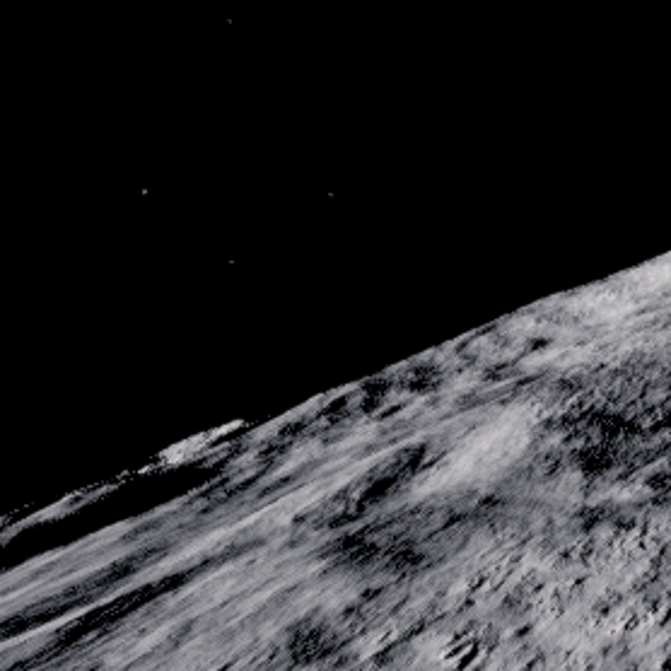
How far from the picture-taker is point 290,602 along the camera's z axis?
35810 millimetres

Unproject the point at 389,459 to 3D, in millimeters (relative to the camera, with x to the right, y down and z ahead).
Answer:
(5276, 11554, 73030)

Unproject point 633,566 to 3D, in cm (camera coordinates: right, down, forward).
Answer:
(843, 646, 2188)

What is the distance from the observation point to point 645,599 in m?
18.8

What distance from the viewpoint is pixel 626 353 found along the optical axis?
73.5 metres

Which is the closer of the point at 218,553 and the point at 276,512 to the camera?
the point at 218,553

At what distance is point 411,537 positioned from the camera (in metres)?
39.8

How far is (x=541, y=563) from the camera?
85.3 feet

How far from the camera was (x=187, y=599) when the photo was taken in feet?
156

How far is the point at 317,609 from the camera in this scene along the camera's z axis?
32626 mm

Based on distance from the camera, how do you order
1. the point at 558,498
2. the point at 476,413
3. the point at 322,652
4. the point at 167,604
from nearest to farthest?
the point at 322,652
the point at 558,498
the point at 167,604
the point at 476,413

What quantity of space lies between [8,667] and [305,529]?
21.0m

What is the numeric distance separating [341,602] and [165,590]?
28226 mm

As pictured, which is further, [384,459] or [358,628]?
[384,459]

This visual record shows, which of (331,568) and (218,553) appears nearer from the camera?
(331,568)

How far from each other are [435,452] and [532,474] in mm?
22847

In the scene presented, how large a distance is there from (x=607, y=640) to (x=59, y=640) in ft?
143

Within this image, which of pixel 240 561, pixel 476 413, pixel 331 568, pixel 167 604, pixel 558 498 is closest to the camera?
pixel 558 498

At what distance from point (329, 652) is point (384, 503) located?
31264mm

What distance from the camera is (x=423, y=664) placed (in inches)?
827

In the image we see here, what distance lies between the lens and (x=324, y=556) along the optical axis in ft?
142

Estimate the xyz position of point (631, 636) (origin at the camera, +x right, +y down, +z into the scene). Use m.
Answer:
(6.41, 6.45, 16.86)

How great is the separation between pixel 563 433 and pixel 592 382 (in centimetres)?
1547
